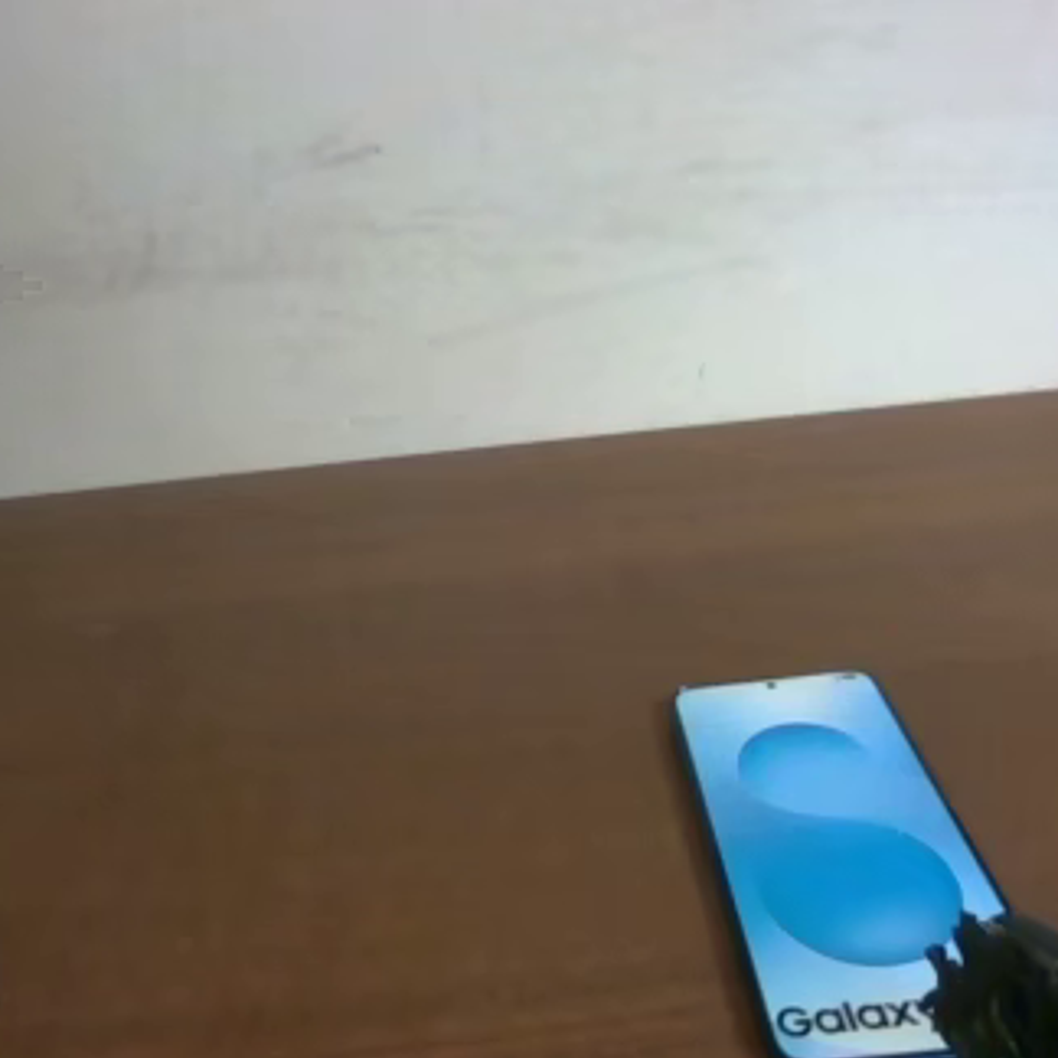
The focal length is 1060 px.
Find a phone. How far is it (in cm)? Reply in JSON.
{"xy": [853, 873], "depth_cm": 31.2}
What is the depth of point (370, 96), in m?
0.534
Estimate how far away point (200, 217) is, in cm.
56.3
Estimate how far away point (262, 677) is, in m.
0.449
